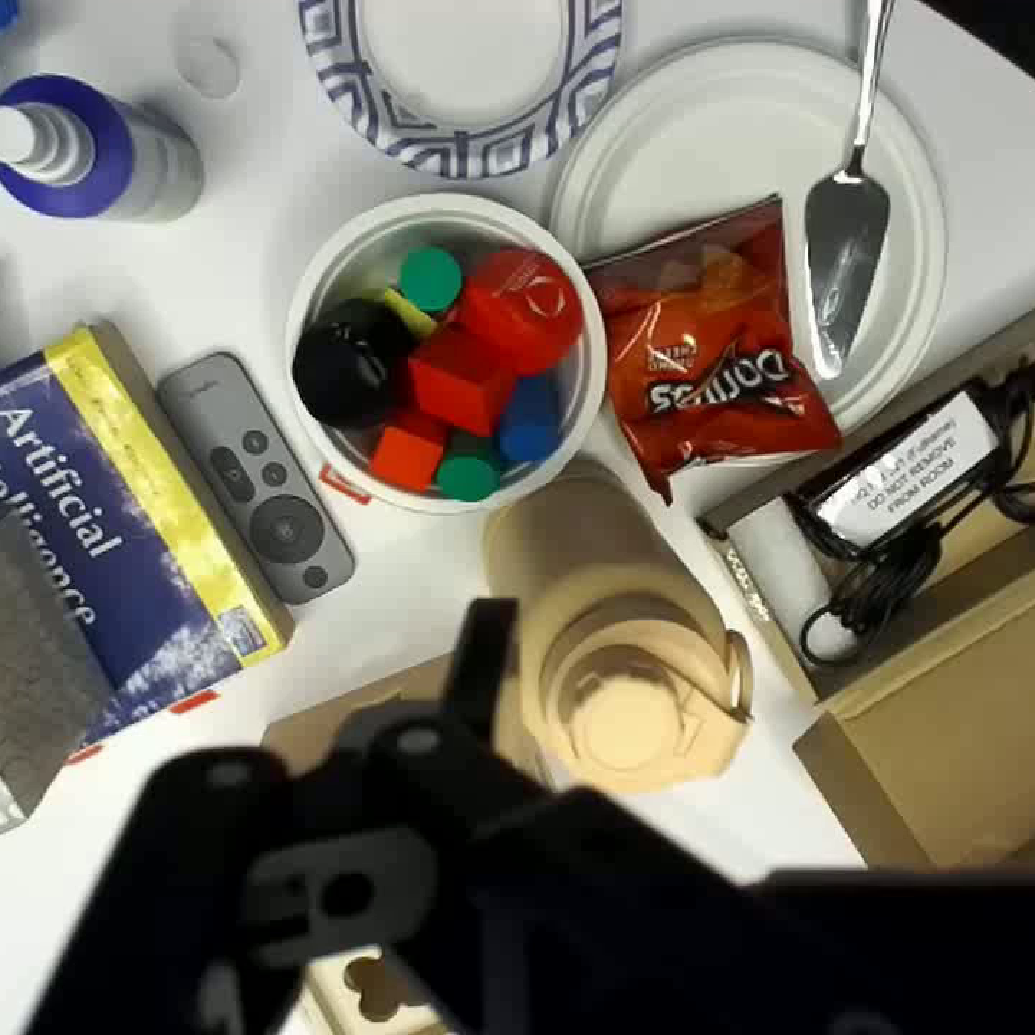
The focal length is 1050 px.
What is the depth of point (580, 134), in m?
0.52
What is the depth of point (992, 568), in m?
0.62
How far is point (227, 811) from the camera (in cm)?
10.1
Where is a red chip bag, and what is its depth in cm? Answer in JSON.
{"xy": [710, 385], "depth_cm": 54.2}
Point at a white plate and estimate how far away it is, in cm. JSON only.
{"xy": [716, 134], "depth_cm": 54.7}
